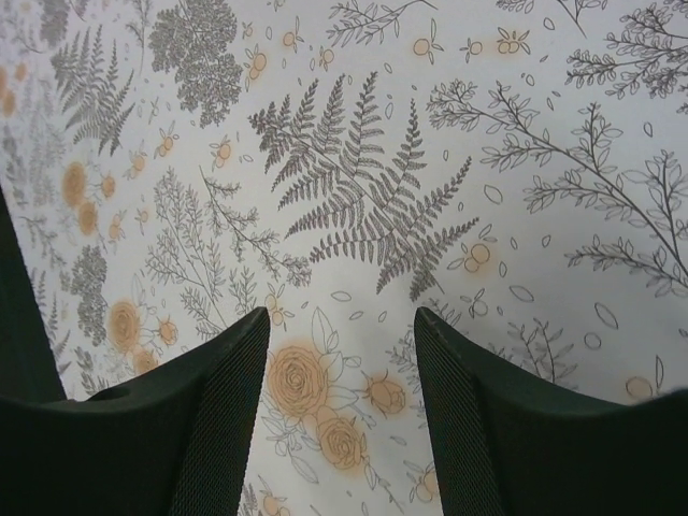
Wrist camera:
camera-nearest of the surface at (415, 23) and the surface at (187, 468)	surface at (187, 468)
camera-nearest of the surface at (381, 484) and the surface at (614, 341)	surface at (614, 341)
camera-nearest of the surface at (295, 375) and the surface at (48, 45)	surface at (295, 375)
